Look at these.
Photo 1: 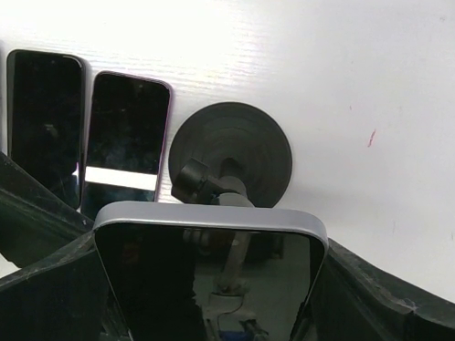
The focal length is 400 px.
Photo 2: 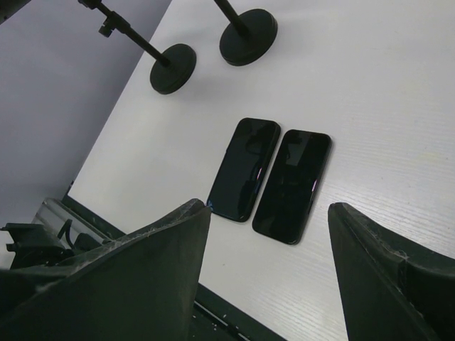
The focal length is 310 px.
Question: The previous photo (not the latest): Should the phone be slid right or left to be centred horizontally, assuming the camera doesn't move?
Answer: right

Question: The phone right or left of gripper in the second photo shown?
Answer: right

